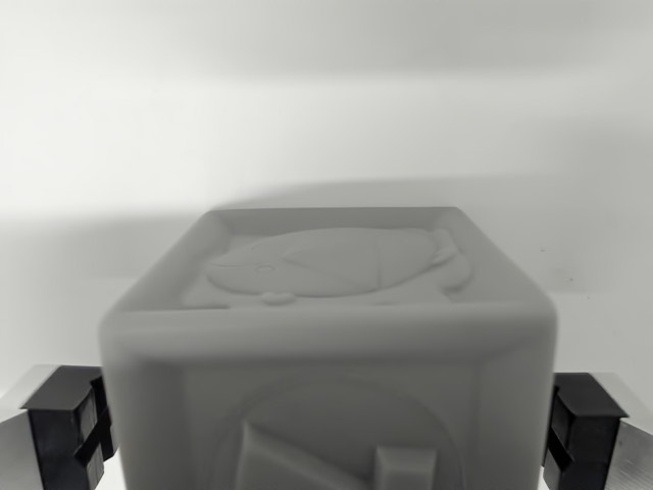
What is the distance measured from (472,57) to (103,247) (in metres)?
0.09

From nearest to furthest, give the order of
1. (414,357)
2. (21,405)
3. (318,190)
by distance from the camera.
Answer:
(414,357), (21,405), (318,190)

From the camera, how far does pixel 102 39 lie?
10.2cm

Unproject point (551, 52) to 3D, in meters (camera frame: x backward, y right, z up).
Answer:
(-0.101, 0.043, 0.038)

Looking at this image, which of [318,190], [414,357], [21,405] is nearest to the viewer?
[414,357]

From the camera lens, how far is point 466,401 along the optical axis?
0.07m

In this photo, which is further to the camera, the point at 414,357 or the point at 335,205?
the point at 335,205

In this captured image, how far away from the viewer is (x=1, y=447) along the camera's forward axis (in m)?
0.08

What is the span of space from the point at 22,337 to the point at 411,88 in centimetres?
10.4

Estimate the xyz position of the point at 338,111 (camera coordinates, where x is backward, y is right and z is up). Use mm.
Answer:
(-105, 1, 28)

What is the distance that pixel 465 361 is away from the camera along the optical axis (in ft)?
0.21

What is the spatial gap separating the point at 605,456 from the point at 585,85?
0.07m

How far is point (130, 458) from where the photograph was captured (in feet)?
0.22

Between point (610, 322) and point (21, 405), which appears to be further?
point (610, 322)

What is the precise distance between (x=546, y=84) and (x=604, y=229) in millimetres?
34

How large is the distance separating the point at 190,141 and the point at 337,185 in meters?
0.03

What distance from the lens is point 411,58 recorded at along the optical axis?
0.10 meters

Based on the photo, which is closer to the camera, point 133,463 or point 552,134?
point 133,463

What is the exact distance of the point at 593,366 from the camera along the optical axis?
12.1 cm

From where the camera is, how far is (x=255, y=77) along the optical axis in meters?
0.10

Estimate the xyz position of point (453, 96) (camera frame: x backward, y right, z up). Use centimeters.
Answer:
(-10.4, 2.4, 3.0)

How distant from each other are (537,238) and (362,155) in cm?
4.2

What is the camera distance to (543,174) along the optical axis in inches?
4.26
